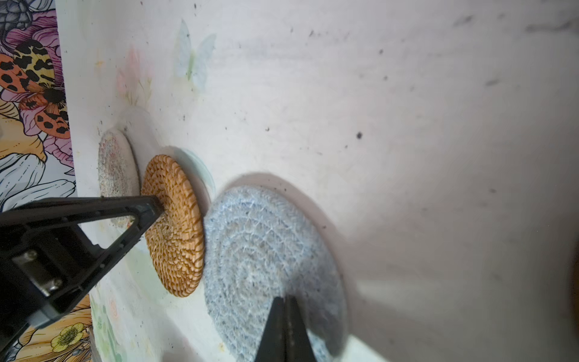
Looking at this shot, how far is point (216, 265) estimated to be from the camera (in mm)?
130

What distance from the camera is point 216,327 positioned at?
13.9 centimetres

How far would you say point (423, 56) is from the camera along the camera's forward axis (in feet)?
0.202

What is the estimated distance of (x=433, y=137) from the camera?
63 mm

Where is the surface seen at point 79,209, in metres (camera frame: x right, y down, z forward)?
(-0.130, 0.010, 0.129)

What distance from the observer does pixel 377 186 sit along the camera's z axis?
0.074 meters

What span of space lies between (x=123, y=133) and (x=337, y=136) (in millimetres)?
235

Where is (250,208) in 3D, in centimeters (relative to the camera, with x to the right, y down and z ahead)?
(-1.8, 0.8, 10.6)

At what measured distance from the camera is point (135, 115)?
0.192 m

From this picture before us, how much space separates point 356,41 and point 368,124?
2.8 centimetres

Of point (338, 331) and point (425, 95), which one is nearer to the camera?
point (425, 95)

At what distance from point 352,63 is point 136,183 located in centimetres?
21.4

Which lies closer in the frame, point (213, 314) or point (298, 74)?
point (298, 74)

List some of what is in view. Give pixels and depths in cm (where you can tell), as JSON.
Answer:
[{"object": "clear beaded coaster", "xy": [115, 175]}, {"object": "grey woven coaster", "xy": [269, 250], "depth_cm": 10.1}]

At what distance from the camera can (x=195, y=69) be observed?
0.422ft

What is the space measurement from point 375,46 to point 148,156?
19.3cm

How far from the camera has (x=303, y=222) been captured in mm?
91

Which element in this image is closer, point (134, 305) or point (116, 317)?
point (134, 305)
